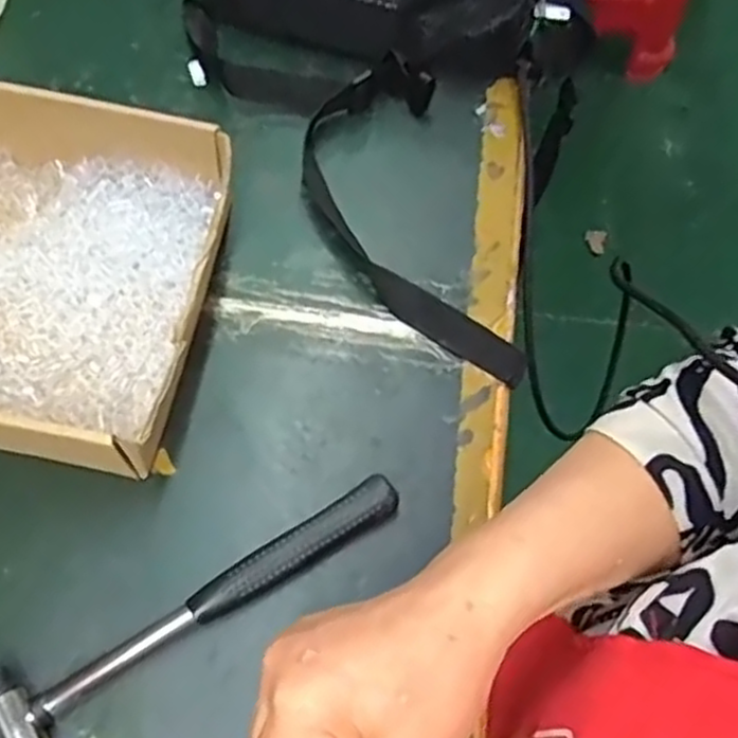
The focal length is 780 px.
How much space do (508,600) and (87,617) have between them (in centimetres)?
22.9

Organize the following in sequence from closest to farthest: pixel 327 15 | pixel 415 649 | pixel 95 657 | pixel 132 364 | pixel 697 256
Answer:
pixel 415 649, pixel 95 657, pixel 132 364, pixel 327 15, pixel 697 256

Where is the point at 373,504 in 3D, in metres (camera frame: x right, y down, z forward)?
(0.002, 0.075, 0.429)

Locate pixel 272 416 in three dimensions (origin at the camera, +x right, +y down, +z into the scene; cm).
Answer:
(-5.7, 2.8, 46.0)

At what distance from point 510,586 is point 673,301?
1.097 meters

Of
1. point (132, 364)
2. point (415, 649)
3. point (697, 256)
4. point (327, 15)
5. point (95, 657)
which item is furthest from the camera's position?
point (697, 256)

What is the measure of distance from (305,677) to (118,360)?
23.6cm

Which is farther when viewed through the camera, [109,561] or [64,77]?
[64,77]

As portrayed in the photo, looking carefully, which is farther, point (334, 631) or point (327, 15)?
point (327, 15)

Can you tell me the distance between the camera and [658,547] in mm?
356

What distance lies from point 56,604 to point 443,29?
1.448 feet

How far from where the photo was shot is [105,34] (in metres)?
0.568

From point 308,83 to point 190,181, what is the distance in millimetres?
122

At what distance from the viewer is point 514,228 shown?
52.2 cm

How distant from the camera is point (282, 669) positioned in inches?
11.72

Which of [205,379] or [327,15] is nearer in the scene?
[205,379]

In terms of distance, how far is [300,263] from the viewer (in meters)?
0.508

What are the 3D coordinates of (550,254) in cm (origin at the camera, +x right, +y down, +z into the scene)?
(29.5, -18.6, 131.6)

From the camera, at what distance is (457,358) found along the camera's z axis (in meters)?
0.484

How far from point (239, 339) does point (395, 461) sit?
12.1 cm

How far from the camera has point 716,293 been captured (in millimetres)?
1307

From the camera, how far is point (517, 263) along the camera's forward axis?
0.515 meters

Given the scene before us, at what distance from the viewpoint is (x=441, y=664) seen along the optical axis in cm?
29.6
